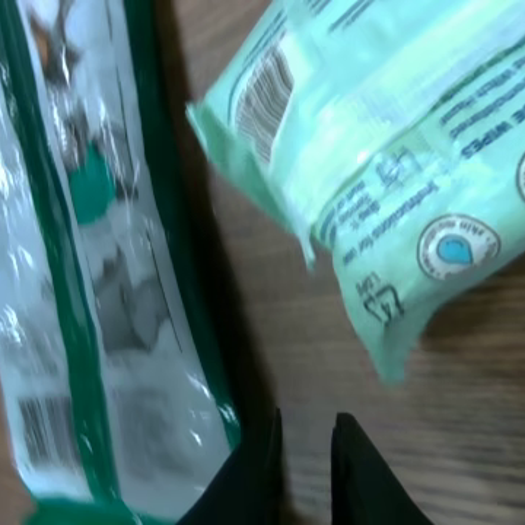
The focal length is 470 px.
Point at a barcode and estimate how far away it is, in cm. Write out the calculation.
Position in the image: (263, 99)
Endpoints: (251, 137), (280, 49)
Size in the image = sqrt((280 - 251)**2 + (137 - 49)**2) = 93 px
Physical size ~ 1.9 cm
Distance from the camera = focal length * physical size / size in the image = 470 * 1.9 / 93 = 9.6 cm
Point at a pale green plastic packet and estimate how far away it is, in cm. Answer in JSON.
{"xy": [416, 124], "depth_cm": 7.9}
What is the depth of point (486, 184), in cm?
7.3
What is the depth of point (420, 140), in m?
0.079
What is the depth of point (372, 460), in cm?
7.2
